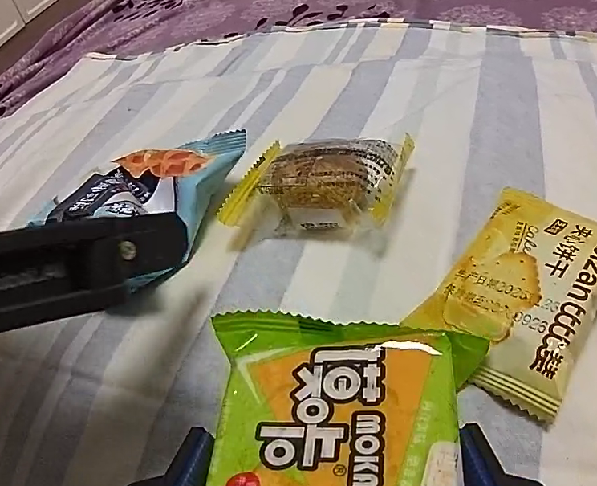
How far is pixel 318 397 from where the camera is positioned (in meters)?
0.11

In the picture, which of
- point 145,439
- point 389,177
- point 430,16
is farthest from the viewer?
point 430,16

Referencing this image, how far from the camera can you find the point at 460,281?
0.468ft

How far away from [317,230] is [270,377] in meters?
0.09

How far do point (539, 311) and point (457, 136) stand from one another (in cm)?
12.3

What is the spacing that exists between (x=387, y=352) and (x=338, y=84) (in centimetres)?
23.1

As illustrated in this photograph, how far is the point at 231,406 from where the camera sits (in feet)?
0.37

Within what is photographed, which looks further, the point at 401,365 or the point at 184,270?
the point at 184,270

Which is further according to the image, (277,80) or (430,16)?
(430,16)

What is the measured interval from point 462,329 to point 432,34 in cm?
42.3

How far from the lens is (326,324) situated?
0.13 metres

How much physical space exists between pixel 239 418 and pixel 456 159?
5.99 inches

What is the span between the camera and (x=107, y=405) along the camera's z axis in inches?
6.31

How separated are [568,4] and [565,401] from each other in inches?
22.28

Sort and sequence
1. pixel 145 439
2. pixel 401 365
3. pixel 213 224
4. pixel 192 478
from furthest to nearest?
pixel 213 224 > pixel 145 439 > pixel 401 365 > pixel 192 478

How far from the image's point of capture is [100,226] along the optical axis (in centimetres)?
10.2

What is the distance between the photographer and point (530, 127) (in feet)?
0.71

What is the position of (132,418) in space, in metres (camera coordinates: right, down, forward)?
(-0.057, 0.058, 0.154)

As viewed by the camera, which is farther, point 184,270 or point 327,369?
point 184,270

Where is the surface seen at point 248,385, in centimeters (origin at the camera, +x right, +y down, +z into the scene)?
(-1.3, 3.5, 11.7)

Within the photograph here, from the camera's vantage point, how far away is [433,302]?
0.14m

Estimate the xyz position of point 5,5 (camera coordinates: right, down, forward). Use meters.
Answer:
(-0.523, -0.439, 0.694)

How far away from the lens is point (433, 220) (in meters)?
0.18
